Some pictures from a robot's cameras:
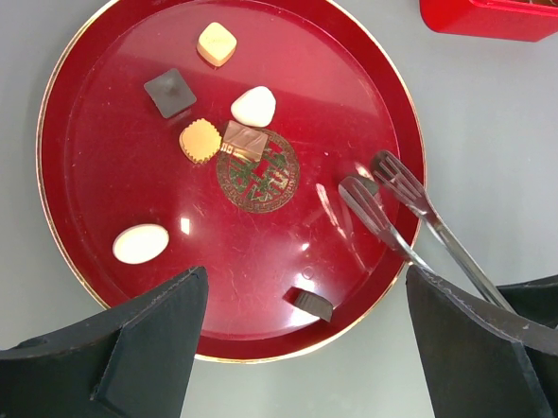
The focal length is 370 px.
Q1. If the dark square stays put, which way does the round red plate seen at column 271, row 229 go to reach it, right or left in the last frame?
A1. left

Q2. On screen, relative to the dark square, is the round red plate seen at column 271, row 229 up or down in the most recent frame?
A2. down

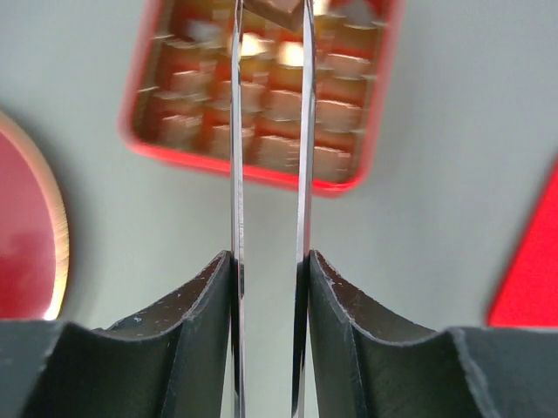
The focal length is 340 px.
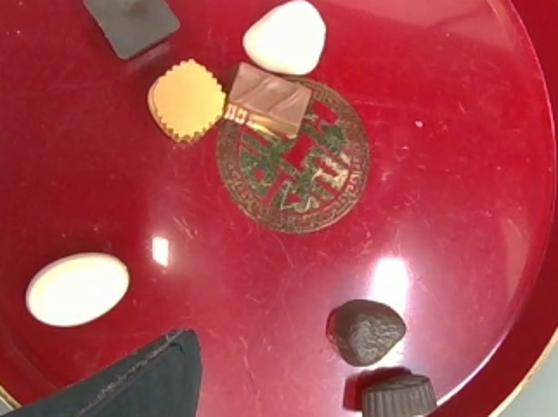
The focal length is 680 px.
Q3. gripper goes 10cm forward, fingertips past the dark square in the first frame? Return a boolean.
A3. false

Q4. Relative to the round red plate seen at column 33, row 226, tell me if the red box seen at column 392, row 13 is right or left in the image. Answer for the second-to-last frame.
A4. right

